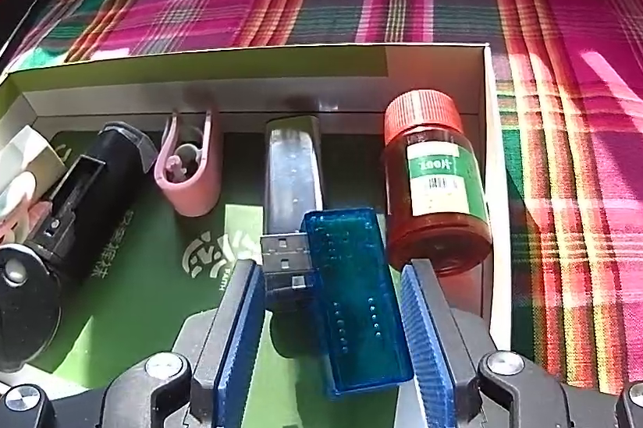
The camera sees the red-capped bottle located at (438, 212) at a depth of 12.5 cm.
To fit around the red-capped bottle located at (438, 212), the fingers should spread 2.8 cm.
